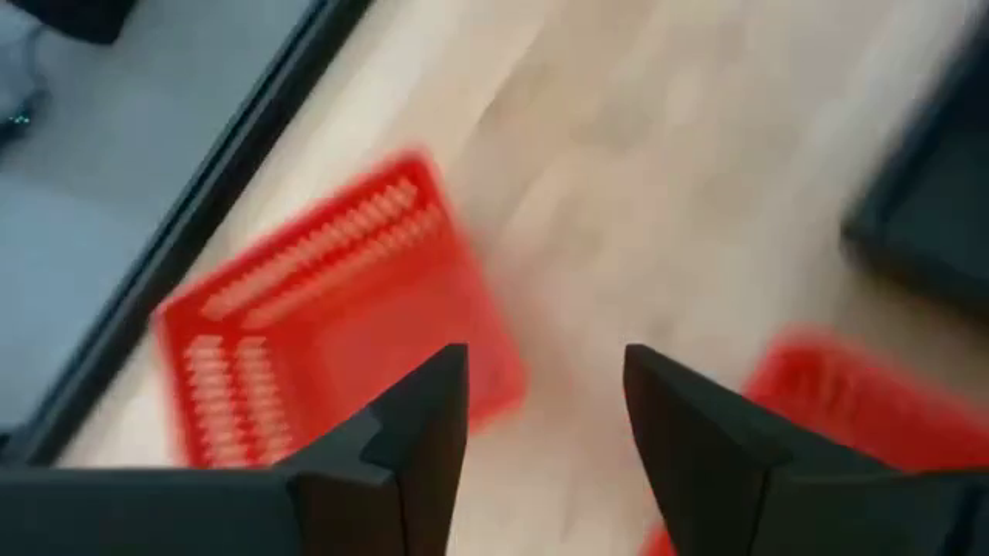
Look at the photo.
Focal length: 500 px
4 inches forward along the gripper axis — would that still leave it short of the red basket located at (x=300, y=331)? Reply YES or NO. YES
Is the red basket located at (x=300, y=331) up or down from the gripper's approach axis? down
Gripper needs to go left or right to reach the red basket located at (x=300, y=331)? left
